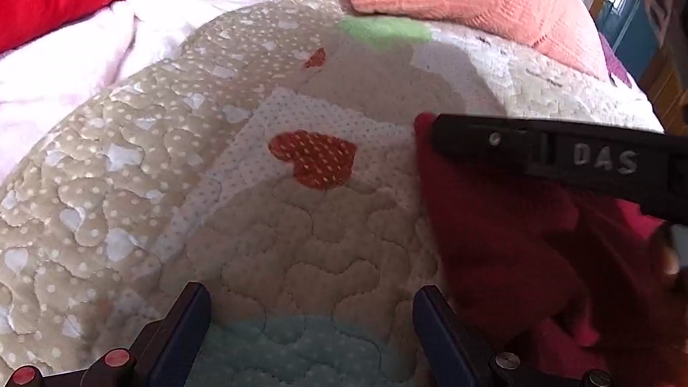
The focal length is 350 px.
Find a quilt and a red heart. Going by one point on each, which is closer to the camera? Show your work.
Quilt: at (157, 199), depth ≈ 14.2 cm
Red heart: at (312, 158), depth ≈ 17.5 cm
Depths: 14.2 < 17.5
Closer: quilt
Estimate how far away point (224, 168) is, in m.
0.161
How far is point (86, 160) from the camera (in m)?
0.142
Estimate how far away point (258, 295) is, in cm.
12.6
